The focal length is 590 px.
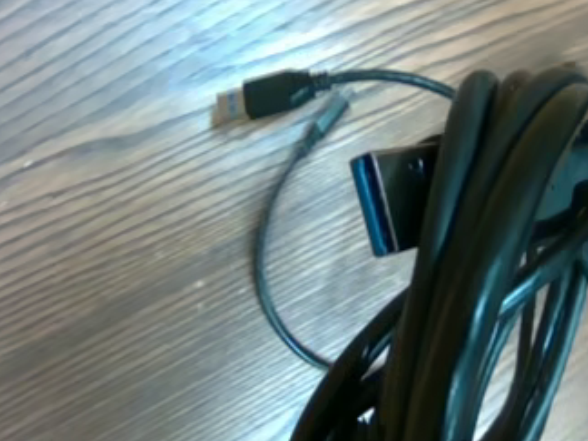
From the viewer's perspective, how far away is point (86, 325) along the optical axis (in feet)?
0.93

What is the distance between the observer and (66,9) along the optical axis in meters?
0.27

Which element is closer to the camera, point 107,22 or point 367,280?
point 107,22

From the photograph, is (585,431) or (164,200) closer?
(164,200)

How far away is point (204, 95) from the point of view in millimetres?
281

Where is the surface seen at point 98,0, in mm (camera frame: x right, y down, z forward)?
(-81, -93, 271)

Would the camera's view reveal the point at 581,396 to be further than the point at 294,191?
Yes

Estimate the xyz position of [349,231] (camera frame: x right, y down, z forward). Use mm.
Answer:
(28, 6, 297)

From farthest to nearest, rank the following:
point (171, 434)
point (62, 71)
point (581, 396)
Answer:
1. point (581, 396)
2. point (171, 434)
3. point (62, 71)

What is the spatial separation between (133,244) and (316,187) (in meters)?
0.09

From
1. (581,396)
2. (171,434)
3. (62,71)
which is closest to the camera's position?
(62,71)

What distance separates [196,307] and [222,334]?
18 mm

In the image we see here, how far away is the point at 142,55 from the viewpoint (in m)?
0.28

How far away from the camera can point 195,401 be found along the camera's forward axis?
294 millimetres

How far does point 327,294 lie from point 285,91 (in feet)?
0.33

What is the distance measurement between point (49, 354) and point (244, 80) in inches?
5.92

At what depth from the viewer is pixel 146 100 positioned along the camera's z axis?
278 millimetres

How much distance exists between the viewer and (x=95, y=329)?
0.28 meters

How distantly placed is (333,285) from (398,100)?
0.323 feet

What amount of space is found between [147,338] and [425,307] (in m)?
0.23

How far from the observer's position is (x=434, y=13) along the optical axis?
0.961 feet

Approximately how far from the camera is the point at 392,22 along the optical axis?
29.0cm

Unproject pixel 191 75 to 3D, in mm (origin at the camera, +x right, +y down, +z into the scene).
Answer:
(-44, -65, 279)
